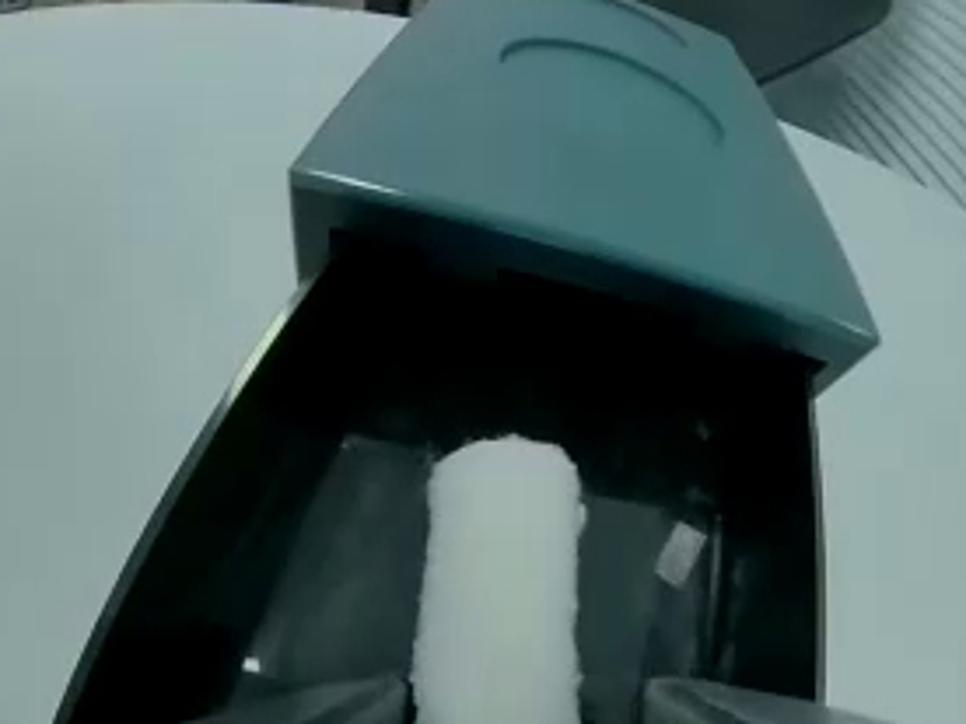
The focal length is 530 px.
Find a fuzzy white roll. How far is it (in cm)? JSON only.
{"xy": [491, 669], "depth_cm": 9.9}
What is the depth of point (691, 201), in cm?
14.5
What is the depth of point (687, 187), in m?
0.149
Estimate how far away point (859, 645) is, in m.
0.162
